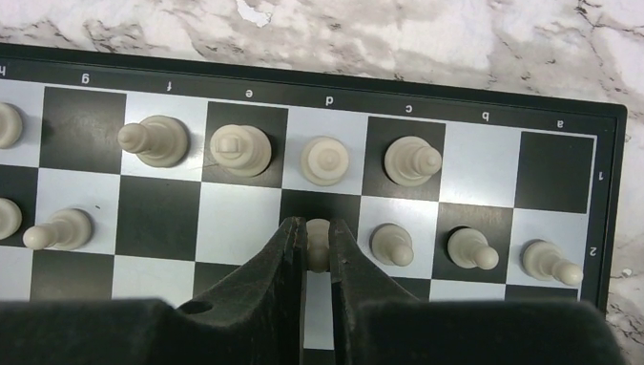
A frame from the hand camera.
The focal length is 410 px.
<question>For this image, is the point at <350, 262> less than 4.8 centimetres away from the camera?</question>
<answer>no</answer>
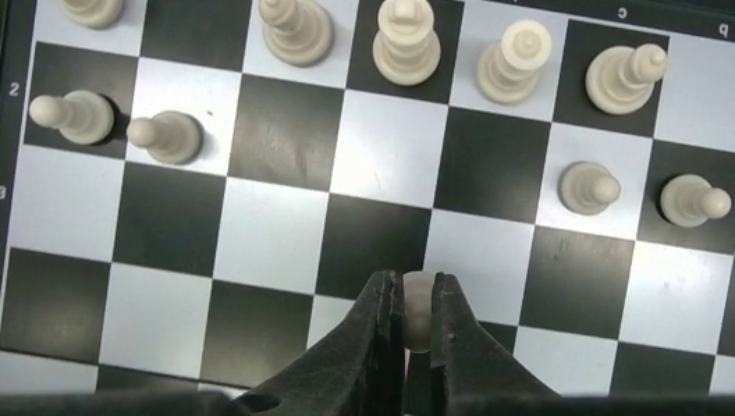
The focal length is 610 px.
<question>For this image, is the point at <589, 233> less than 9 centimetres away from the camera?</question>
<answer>no</answer>
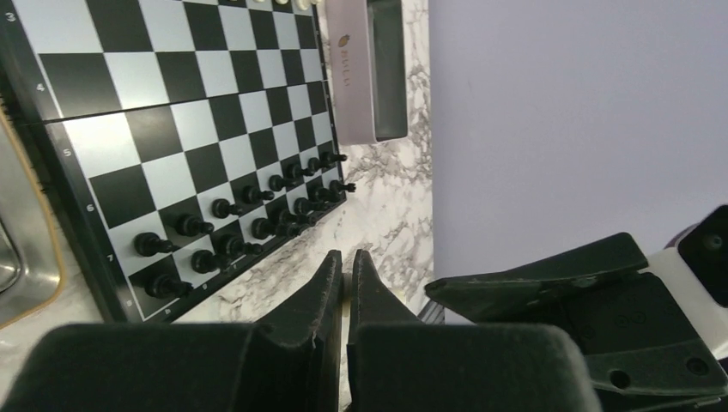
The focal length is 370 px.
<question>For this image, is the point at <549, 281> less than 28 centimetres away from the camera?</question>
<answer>yes</answer>
